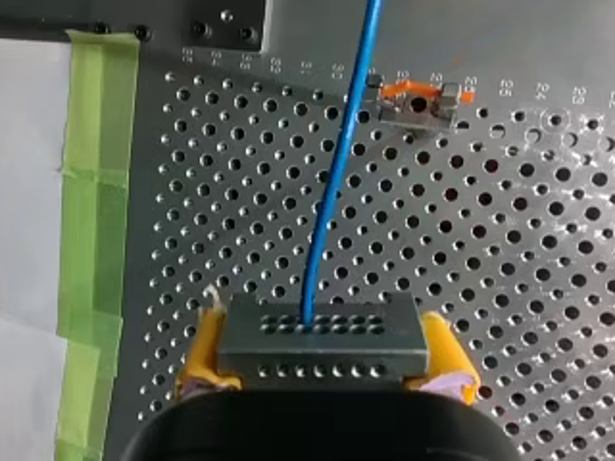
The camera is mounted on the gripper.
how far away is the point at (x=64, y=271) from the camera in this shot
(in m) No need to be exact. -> 0.42
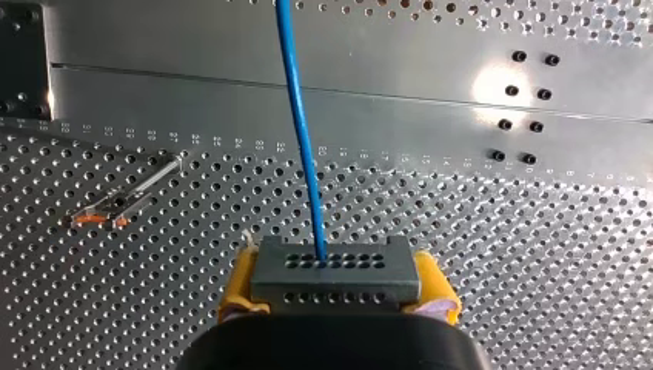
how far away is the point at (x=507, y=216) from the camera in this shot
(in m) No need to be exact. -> 0.46
